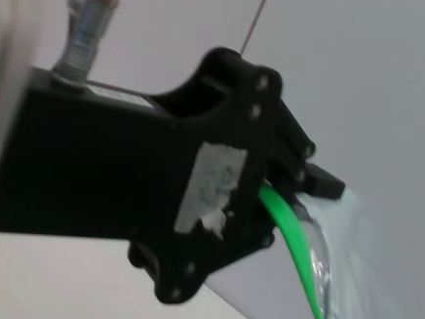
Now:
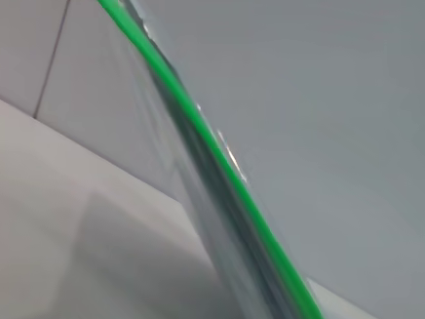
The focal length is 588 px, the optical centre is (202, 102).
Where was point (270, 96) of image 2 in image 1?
[416, 269]
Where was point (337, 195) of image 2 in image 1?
out of view
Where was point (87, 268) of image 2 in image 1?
out of view
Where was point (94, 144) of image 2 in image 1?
[215, 282]
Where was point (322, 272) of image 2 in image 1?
out of view
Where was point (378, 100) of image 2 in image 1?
out of view
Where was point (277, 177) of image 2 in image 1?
out of view
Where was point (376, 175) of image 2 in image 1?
out of view
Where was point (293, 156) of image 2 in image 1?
out of view
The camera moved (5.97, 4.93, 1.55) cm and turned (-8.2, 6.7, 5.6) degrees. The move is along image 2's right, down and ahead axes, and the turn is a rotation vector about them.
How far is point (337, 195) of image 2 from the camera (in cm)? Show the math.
In image 1: out of view, so can't triangulate
Depth ≈ 42.1 cm
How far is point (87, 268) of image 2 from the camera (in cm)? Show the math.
In image 1: out of view, so can't triangulate
Depth ≈ 36.0 cm
